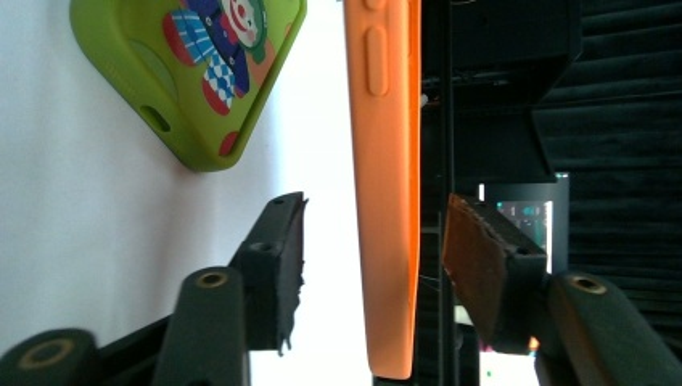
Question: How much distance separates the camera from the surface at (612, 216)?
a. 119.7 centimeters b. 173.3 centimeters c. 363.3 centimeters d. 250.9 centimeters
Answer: b.

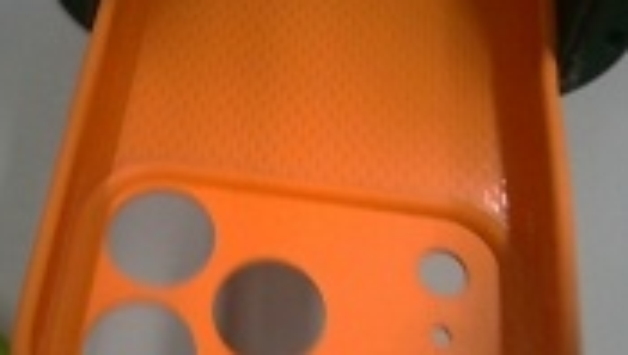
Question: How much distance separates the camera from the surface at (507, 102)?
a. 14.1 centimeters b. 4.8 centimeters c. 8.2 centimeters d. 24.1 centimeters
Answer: a.

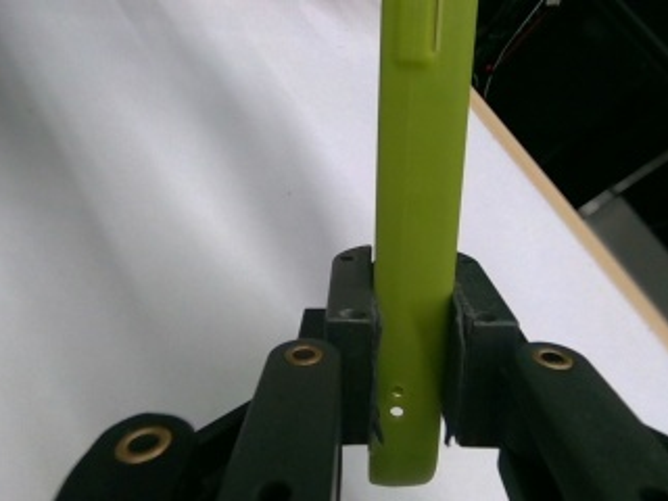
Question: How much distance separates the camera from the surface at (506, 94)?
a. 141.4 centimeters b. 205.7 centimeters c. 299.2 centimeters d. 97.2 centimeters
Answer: a.

